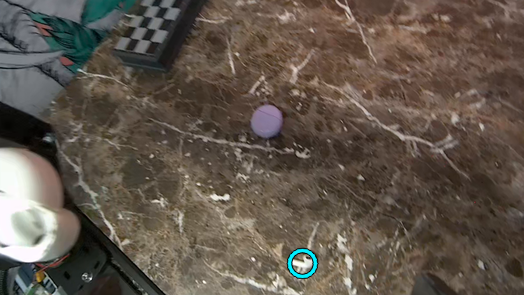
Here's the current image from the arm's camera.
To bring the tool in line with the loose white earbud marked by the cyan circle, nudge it right.
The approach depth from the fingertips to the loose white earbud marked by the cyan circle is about 19 cm.
